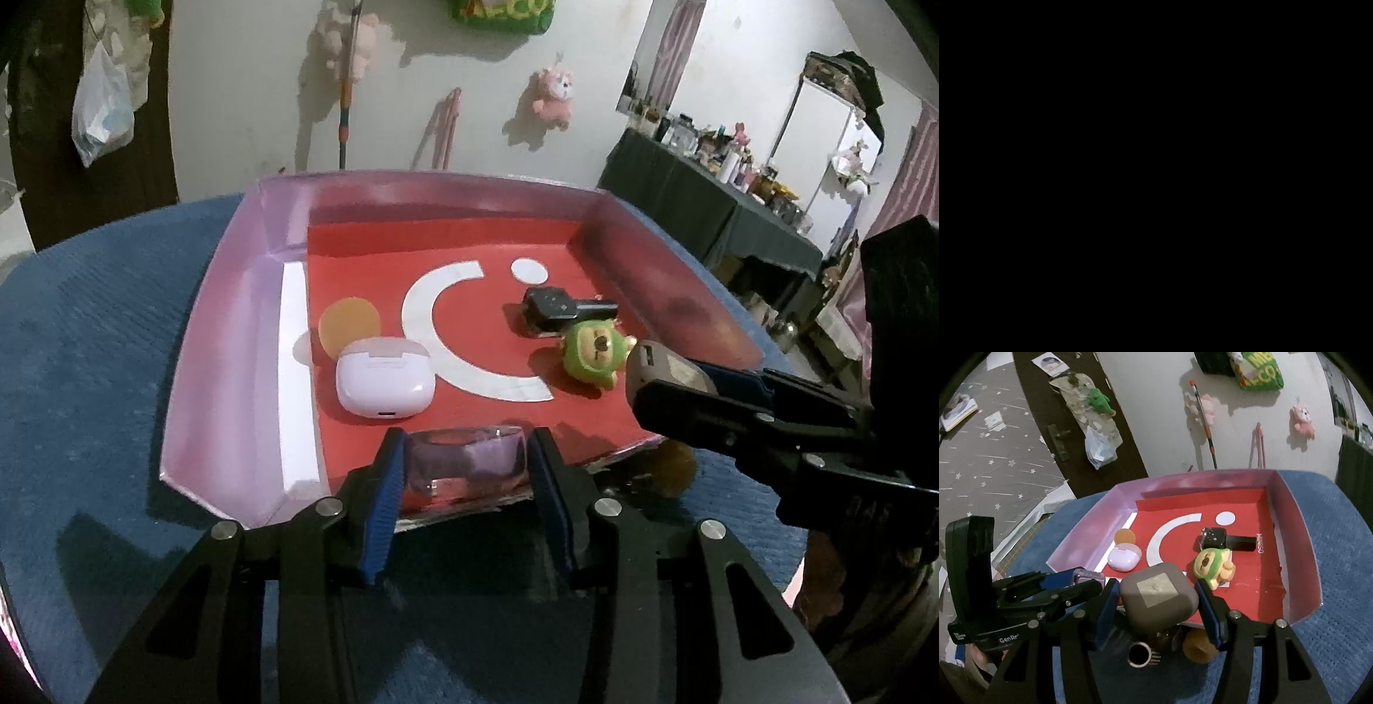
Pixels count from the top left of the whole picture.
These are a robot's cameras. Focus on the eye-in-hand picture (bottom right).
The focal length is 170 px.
grip width for the grey rounded box at pixel <1159, 595> ... 4.7cm
the grey rounded box at pixel <1159, 595> z-depth ... 10.2cm
